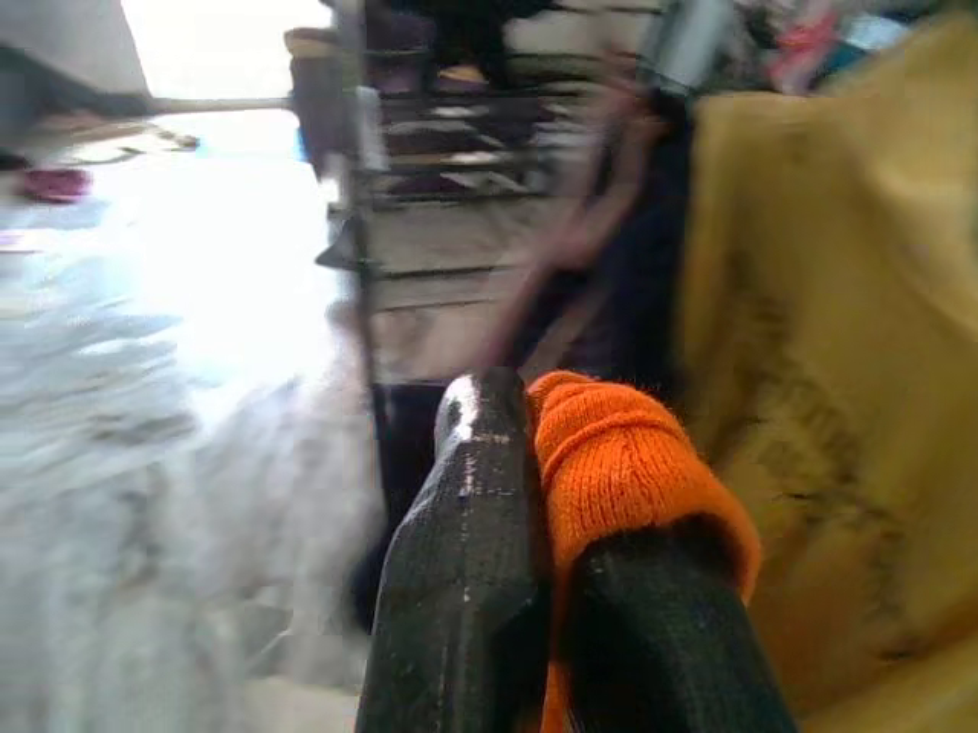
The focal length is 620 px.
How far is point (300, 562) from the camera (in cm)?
91.7
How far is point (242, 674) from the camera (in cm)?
80.5
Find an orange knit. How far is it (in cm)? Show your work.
Location: (630, 475)
Endpoints: (546, 507), (724, 489)
Size in pixels = √((724 − 546)² + (507 − 489)²) = 179 px
Actual size ≈ 1.8 cm
Distance = focal length × actual size / size in pixels = 620 × 1.8 / 179 = 6.2 cm
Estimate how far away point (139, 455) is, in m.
1.047
